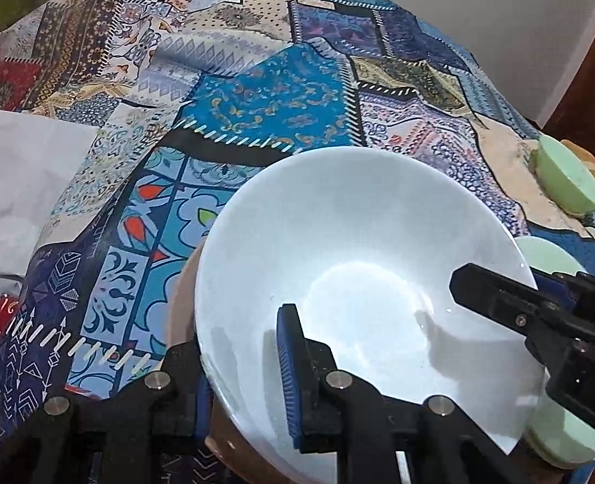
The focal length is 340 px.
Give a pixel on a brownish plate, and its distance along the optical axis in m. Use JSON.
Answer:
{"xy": [184, 305], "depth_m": 0.131}

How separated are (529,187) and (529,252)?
7.04 inches

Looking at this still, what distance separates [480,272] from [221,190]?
0.614 feet

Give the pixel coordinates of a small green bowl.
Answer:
(569,182)

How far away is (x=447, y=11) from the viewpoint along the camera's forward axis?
1.300 metres

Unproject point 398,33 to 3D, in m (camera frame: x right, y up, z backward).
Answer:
(0.229, 0.433, -0.592)

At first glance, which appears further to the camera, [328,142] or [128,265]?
[328,142]

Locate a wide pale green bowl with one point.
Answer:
[562, 431]

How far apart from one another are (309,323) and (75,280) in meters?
0.143

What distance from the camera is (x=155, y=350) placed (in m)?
0.163

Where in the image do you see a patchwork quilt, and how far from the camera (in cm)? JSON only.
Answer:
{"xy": [272, 108], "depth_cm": 33.1}

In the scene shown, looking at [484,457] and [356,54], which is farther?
[356,54]

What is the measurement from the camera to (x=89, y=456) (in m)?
0.058

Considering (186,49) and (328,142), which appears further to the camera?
(186,49)

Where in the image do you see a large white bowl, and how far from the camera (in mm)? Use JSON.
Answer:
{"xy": [359, 272], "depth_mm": 164}

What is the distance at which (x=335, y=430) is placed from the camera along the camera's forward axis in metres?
0.068

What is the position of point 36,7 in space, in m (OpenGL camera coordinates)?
(-1.064, 1.005, -0.829)

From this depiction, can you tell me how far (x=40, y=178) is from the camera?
346 millimetres

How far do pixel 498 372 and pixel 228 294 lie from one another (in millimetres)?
124

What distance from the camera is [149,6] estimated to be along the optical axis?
59.5cm

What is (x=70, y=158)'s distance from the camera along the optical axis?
1.194 feet

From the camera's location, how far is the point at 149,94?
0.401 m
